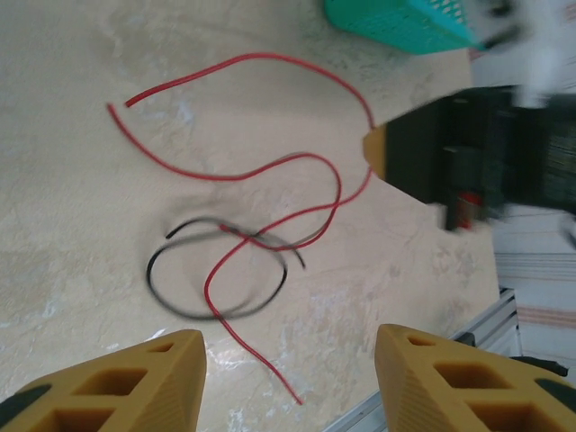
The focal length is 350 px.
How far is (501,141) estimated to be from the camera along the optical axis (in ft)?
0.520

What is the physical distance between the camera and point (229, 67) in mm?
304

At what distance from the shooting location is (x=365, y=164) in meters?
0.414

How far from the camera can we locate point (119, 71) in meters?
0.244

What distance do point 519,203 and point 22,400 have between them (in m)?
0.200

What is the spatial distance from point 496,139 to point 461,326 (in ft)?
1.540

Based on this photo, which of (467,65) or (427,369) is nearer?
(427,369)

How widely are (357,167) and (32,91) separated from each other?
12.07 inches

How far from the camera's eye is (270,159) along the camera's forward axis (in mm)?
324

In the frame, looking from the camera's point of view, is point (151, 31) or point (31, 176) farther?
point (151, 31)

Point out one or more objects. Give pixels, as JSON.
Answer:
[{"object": "black cable", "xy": [199, 316]}, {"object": "red cable", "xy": [270, 166]}]

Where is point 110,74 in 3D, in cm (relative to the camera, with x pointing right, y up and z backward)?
(-12.0, 9.6, -24.0)

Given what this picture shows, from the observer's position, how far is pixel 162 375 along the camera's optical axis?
67 mm

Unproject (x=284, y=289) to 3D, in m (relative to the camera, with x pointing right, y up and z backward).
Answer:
(0.000, -0.070, -0.323)

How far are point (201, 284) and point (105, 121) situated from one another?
0.444 feet

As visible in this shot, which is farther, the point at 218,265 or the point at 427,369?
the point at 218,265

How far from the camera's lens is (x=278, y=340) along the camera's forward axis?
0.314 meters

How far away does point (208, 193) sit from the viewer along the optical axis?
28.1cm
